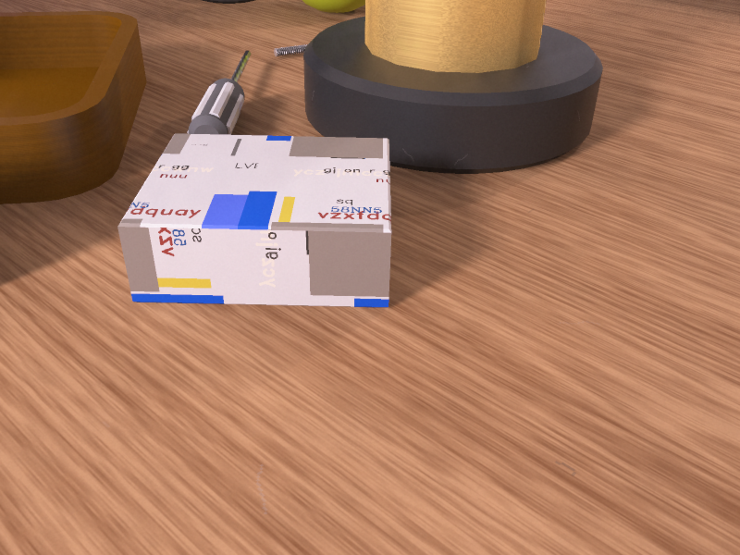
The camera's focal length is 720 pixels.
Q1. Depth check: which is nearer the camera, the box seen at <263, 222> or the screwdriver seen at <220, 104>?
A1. the box

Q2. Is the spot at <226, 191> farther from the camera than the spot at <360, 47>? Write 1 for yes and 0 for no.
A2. 0

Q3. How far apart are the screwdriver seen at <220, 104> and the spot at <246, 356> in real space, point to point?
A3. 0.153 metres

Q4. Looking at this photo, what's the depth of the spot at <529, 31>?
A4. 0.308 metres

